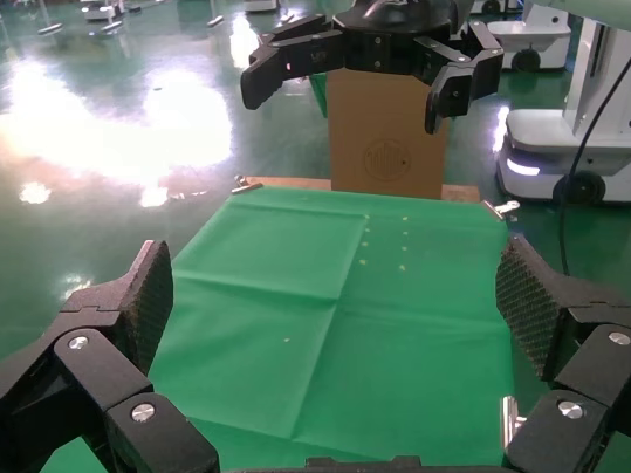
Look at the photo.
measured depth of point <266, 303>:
30 inches
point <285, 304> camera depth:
29 inches
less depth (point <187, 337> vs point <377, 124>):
point <187, 337>
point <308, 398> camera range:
24 inches
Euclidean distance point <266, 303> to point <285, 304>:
1 inch
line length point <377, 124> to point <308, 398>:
36 inches
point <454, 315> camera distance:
29 inches
